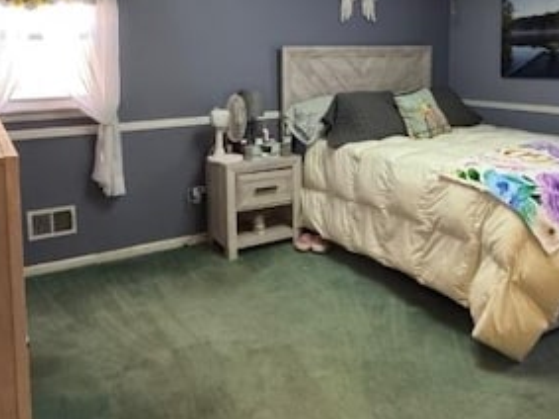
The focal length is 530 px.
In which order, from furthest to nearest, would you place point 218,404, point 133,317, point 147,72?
point 147,72
point 133,317
point 218,404

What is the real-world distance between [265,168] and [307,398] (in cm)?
172

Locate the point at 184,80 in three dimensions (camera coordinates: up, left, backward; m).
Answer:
(0.94, 0.68, -3.66)

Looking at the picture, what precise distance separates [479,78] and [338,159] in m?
1.90

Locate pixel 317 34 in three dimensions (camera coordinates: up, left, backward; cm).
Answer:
(143, -30, -411)

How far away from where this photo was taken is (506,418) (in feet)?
7.15

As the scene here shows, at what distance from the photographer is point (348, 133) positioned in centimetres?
370

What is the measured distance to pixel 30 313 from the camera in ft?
9.90

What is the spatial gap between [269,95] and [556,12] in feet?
7.43

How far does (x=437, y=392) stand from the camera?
233cm

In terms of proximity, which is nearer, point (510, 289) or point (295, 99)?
point (510, 289)

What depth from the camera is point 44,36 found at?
3.16 m

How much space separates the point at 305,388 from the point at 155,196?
6.19ft

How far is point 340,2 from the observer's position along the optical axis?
4.16 m

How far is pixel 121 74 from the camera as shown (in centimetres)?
343

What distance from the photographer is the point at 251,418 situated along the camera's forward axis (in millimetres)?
2202

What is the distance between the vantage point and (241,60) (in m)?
3.84

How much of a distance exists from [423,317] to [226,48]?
7.30ft

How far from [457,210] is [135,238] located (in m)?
2.15

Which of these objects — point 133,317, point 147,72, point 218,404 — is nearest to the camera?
point 218,404

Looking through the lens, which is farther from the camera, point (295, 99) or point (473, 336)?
point (295, 99)

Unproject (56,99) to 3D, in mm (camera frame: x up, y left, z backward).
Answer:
(715, 1423, -3301)
